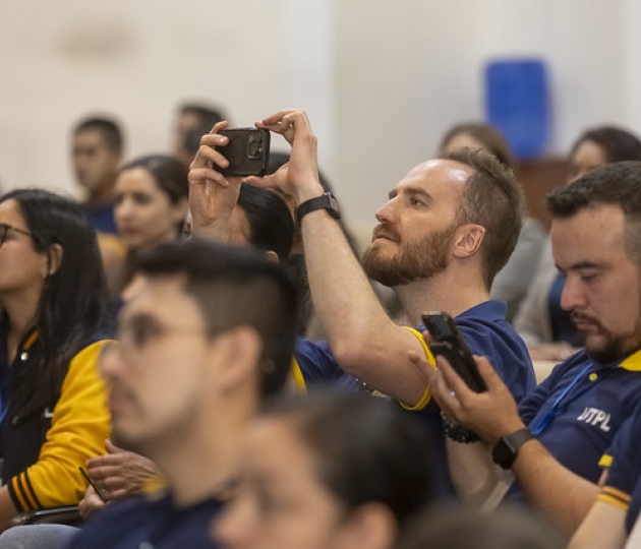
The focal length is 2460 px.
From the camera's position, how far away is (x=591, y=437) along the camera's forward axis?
3.63 metres

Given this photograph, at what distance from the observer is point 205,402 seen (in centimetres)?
290

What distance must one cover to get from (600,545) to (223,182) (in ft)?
4.61

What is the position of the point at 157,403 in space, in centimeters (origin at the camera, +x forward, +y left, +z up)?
(290, 19, -15)

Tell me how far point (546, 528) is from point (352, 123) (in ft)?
27.7

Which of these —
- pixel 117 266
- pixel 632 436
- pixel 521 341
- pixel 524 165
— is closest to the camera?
pixel 632 436

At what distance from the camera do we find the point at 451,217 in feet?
14.6

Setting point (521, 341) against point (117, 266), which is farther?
point (117, 266)

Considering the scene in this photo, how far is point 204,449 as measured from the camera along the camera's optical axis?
291cm

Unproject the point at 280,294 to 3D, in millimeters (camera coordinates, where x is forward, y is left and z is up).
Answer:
(3103, 51, -25)

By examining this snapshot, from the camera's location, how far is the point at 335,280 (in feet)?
12.9

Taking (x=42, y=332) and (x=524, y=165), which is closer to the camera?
(x=42, y=332)

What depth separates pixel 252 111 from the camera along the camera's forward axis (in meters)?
10.9

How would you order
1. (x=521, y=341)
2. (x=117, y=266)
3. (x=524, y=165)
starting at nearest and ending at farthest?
(x=521, y=341) < (x=117, y=266) < (x=524, y=165)

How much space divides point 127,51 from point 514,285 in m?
4.11

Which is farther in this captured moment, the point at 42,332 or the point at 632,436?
the point at 42,332

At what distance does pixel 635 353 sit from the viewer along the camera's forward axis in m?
3.67

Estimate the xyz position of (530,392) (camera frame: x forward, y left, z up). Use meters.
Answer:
(4.11, -0.35, -0.20)

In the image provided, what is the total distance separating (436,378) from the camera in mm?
3681

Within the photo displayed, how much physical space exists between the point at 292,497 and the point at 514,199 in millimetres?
2381

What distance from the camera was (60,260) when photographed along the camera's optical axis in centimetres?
514

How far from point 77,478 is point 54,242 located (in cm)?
69

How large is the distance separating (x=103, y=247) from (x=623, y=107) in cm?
279
